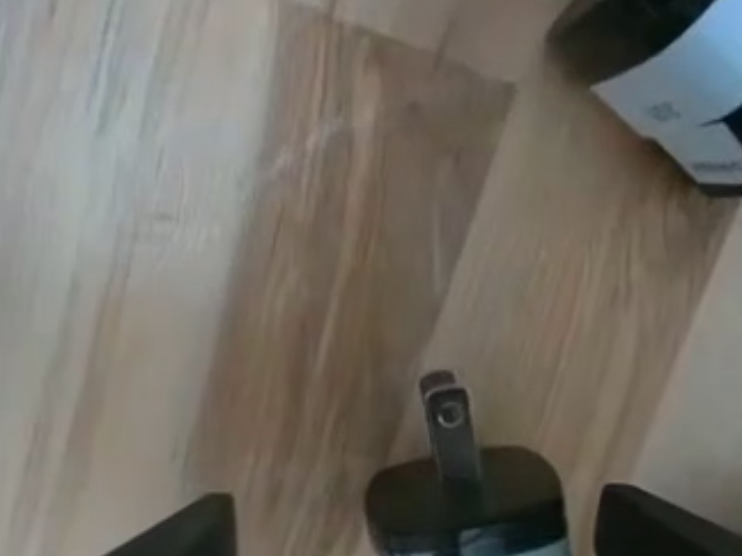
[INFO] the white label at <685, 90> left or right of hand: right
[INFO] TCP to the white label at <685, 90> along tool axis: 1.0cm
